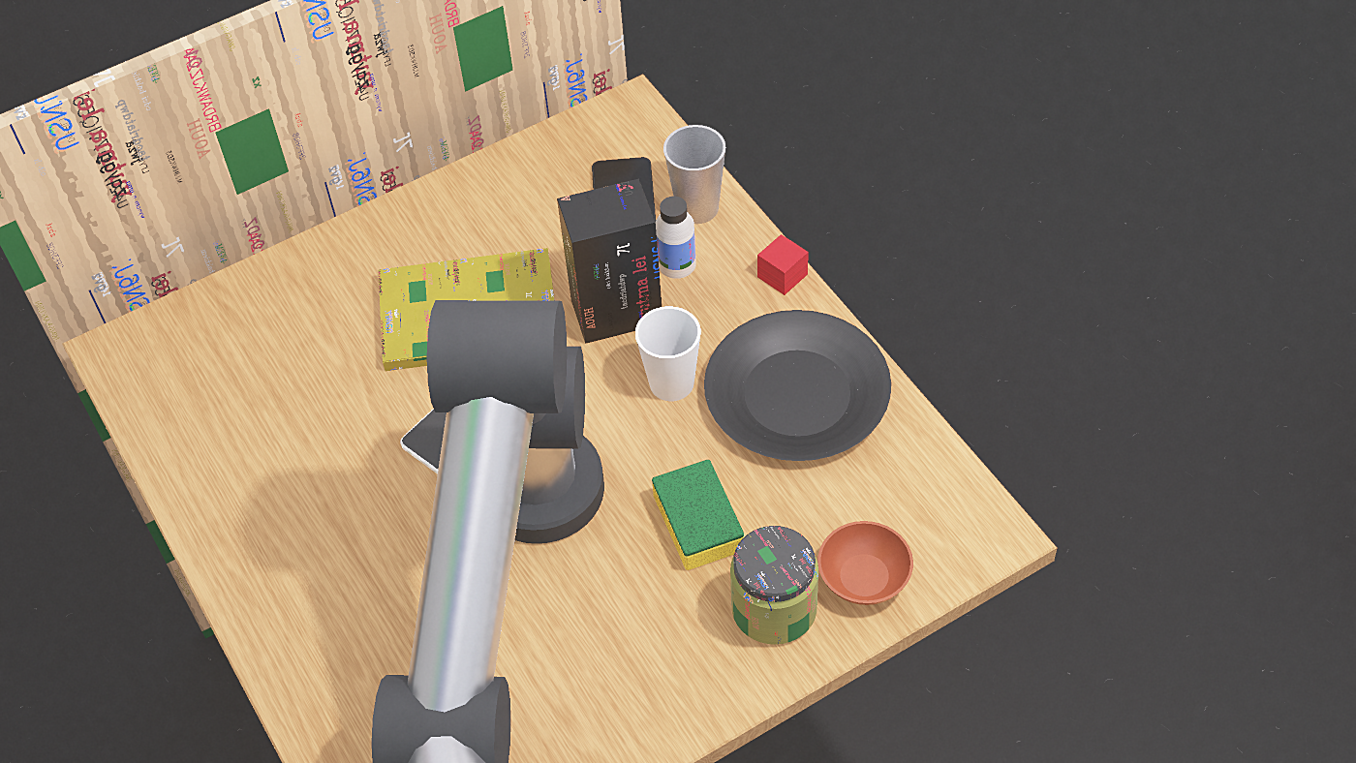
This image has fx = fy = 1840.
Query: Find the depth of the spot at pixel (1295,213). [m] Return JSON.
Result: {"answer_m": 3.16}
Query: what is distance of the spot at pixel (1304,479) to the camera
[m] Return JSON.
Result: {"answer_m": 2.84}
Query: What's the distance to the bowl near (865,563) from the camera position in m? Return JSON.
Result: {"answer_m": 1.86}
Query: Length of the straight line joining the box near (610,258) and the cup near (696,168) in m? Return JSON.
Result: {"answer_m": 0.18}
